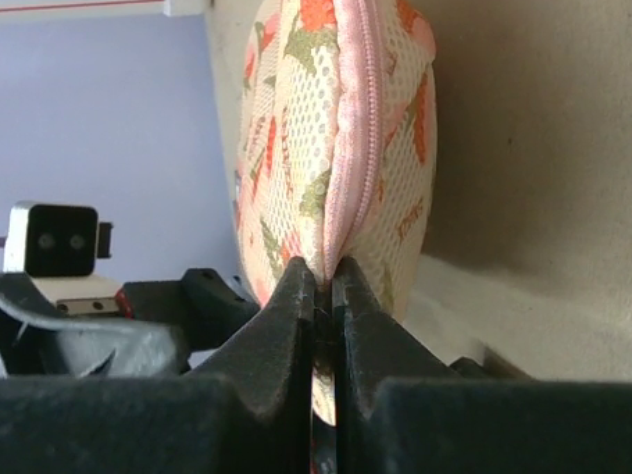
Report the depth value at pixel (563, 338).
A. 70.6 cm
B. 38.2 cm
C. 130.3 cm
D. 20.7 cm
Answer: D
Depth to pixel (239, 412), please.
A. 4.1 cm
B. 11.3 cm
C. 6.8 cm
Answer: A
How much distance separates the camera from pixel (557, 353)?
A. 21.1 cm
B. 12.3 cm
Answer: A
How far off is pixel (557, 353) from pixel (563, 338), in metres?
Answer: 0.007 m.
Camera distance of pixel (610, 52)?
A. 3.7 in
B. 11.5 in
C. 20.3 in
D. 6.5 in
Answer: D
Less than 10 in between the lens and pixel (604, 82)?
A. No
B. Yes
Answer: B
